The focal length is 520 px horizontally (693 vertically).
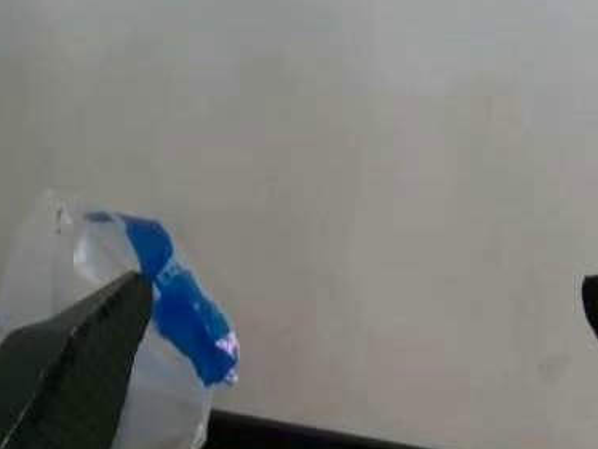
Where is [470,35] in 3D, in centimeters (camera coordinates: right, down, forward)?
(16.1, -13.2, 49.7)

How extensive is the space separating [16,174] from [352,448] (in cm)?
47.2

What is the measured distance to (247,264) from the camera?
23.67 inches

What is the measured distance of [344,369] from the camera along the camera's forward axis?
0.615 metres

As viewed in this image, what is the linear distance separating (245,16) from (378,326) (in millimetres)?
286

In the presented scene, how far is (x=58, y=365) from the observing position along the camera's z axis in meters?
0.083

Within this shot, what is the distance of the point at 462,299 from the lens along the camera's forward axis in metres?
0.564

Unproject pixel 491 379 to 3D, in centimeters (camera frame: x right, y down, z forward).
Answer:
(22.0, 13.3, 58.4)

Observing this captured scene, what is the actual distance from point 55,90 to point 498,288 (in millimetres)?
509

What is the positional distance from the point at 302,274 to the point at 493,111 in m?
0.237

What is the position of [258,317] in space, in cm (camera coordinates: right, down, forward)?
(-4.9, 8.3, 61.7)

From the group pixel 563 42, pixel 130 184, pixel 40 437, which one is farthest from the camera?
pixel 130 184

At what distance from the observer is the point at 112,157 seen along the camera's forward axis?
59.7 cm

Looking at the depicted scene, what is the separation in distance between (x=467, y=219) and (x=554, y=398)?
19.2 cm

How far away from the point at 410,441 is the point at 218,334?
13.42 inches

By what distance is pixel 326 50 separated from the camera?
52.4cm

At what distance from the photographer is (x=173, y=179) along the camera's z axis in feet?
1.939

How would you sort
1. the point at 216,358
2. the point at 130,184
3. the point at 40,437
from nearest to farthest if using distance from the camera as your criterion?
the point at 40,437 < the point at 216,358 < the point at 130,184

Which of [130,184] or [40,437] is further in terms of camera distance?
[130,184]

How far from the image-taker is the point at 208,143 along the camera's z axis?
57.2 cm

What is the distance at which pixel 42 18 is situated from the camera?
1.869 feet

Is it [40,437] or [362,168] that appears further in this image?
[362,168]
